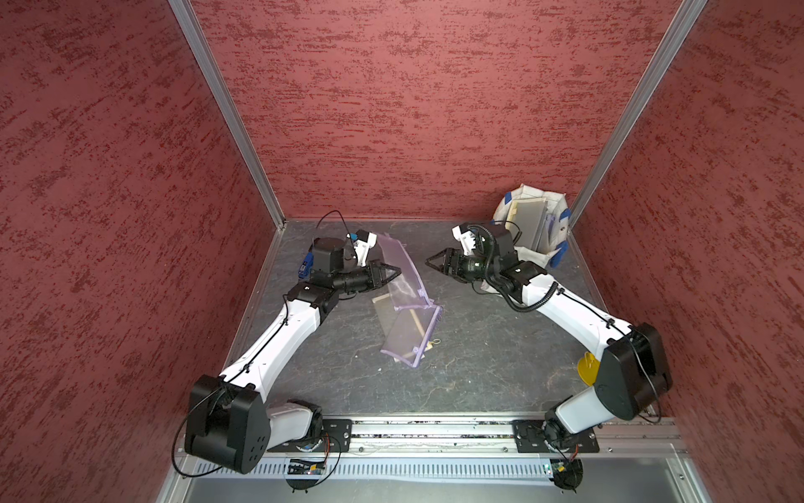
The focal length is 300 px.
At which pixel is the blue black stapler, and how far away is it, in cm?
(307, 266), 104.6 cm
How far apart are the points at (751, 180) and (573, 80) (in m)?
0.474
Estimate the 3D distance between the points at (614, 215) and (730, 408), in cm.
58.0
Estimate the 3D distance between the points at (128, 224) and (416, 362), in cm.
73.2
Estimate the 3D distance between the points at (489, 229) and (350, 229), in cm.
71.0
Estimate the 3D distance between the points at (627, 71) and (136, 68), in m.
1.180
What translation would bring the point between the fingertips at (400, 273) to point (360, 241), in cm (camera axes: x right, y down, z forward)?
-9.3, -8.0, -4.9
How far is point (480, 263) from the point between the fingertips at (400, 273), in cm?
20.1
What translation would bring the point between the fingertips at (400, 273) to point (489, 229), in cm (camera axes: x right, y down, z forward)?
19.0, -10.2, -14.3
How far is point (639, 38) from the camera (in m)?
0.775
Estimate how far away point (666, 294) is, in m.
0.800
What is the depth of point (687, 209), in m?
0.738
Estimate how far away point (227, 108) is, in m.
0.889
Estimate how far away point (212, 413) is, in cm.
43.9
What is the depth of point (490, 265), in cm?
65.6
